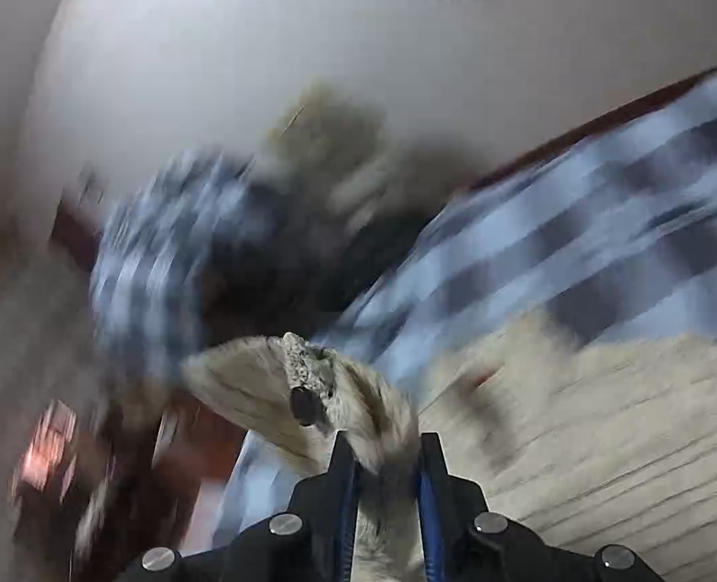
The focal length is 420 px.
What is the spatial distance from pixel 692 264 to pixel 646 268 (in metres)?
0.043

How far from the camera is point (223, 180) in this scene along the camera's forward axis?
1.259 metres

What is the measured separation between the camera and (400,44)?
1463 mm

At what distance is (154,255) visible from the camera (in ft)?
4.038

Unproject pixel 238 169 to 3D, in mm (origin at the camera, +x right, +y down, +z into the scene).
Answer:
(-383, -392, 1267)

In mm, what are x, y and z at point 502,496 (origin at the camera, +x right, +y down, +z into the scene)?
(96, 137, 245)

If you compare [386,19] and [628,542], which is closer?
[628,542]

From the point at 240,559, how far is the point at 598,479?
228 mm

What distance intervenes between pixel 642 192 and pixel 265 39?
1.703 metres

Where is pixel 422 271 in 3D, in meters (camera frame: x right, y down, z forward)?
(0.082, -0.025, 0.537)

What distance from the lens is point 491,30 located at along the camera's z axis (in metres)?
1.347

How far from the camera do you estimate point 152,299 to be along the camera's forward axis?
125.2 cm

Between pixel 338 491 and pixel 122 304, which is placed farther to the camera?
pixel 122 304

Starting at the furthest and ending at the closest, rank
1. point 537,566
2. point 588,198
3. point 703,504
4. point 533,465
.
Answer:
point 588,198 > point 533,465 > point 703,504 > point 537,566

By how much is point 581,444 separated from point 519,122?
1.654 m

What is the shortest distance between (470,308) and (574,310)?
120 millimetres

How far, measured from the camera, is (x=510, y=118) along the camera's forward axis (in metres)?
1.568

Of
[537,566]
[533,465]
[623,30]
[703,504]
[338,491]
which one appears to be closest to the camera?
[537,566]

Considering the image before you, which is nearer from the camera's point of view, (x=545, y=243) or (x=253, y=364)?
(x=253, y=364)

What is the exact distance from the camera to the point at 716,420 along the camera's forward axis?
0.166m

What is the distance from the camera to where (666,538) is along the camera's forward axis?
15.2 cm

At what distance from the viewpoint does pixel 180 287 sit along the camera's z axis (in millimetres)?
1248

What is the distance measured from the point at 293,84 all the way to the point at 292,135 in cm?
23.8
